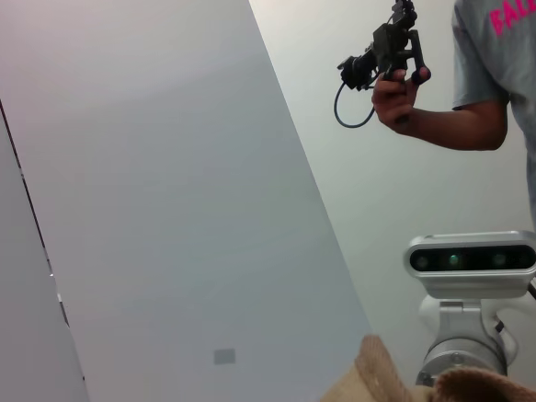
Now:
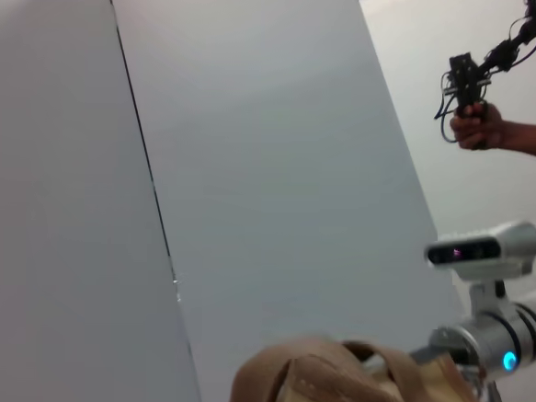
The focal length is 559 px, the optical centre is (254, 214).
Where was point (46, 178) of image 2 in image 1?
out of view
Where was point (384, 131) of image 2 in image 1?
[280, 134]
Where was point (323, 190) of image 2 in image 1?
[221, 197]
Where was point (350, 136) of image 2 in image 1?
[246, 140]
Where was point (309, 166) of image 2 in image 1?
[205, 172]
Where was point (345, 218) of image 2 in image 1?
[245, 225]
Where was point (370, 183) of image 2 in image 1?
[268, 188]
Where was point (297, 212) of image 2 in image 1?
[195, 220]
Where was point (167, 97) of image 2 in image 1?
[38, 97]
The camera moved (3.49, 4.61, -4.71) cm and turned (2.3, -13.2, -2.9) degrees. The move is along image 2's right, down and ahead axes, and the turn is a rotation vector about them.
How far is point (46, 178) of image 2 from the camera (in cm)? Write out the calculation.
In image 1: out of view, so can't triangulate
Depth ≈ 68.1 cm
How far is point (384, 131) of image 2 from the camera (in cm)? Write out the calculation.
In image 1: (280, 134)
Lens distortion: small
Corrected for the turn = (280, 134) rotated by (-2.3, 13.2, 2.9) degrees = (416, 159)
Parallax in x = 416 − 384 = 32 px
Pixels from centre = 416 − 254 = 162 px
Depth = (focal length × move right − pixels from centre × move ahead) ÷ parallax = (559 × 3.49 − 162 × (-4.71)) ÷ 32 = (1950.91 − (-763.02)) ÷ 32 = 2713.93 ÷ 32 = 84.8 cm
